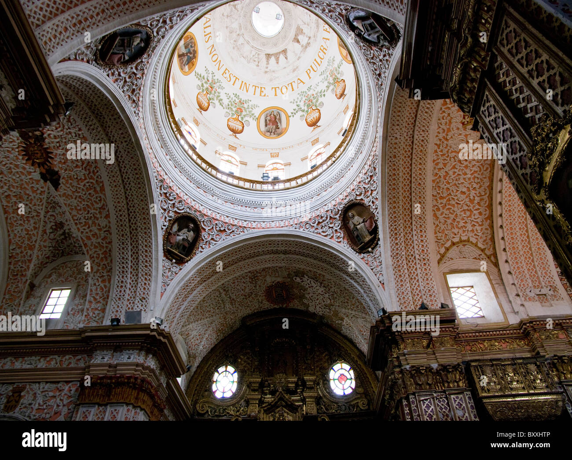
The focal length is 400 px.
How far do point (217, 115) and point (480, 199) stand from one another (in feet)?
34.1

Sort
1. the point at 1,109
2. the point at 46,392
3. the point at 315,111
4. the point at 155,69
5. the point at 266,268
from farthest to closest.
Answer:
the point at 315,111 > the point at 266,268 > the point at 155,69 > the point at 46,392 > the point at 1,109

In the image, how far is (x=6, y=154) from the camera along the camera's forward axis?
9945 mm

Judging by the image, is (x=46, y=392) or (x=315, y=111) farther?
(x=315, y=111)

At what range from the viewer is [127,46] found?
9320 millimetres

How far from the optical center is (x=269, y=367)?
46.7 ft

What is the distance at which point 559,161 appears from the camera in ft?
10.8

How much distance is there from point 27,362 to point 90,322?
1662mm

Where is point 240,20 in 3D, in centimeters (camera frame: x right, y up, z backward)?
(-200, 910, -1725)

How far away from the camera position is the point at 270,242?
12.8m

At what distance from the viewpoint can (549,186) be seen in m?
3.46

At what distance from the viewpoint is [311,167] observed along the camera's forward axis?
15484 millimetres

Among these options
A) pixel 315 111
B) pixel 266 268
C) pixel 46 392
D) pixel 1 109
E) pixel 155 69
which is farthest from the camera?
pixel 315 111

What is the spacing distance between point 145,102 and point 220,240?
4.55 m

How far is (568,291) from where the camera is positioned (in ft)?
33.8

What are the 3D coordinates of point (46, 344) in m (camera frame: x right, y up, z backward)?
(-6.05, -2.89, -10.04)

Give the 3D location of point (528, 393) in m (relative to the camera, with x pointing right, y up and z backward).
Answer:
(5.14, -3.46, -8.41)

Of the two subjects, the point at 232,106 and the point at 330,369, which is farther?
the point at 232,106

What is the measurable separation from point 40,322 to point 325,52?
13958mm

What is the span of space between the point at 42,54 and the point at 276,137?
480 inches

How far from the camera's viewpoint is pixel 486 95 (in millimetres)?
4332

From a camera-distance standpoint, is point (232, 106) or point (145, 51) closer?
point (145, 51)

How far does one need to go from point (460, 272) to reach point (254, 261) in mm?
6309
